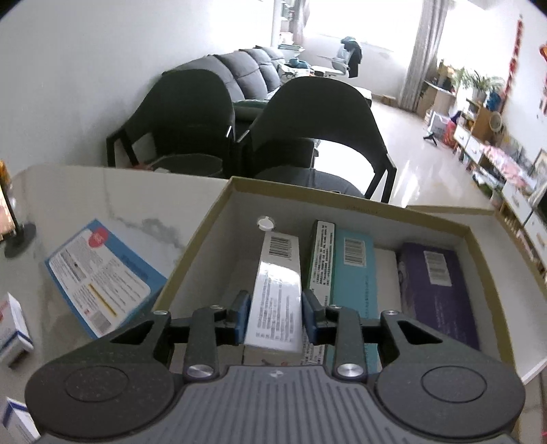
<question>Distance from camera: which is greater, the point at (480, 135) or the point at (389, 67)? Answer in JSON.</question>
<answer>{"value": "point at (389, 67)"}</answer>
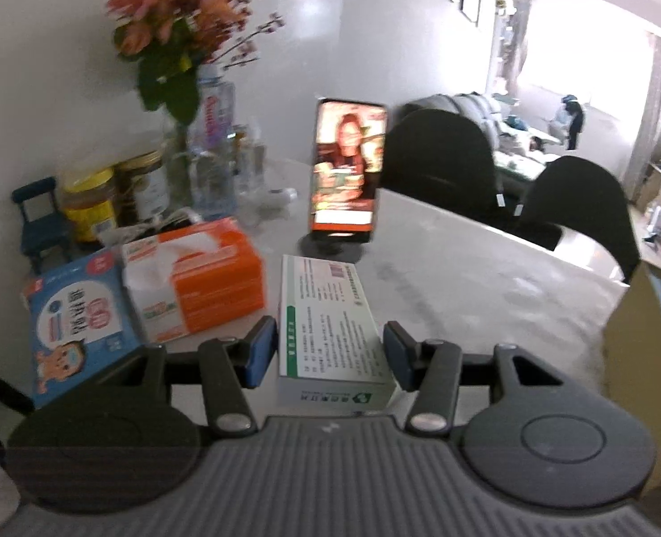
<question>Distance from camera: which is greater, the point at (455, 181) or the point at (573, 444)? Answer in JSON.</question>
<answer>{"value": "point at (455, 181)"}</answer>
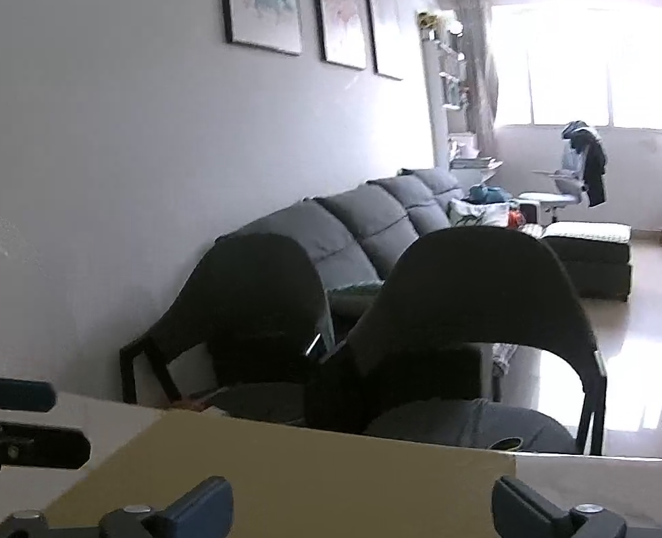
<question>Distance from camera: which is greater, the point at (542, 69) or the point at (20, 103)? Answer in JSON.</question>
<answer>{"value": "point at (542, 69)"}</answer>
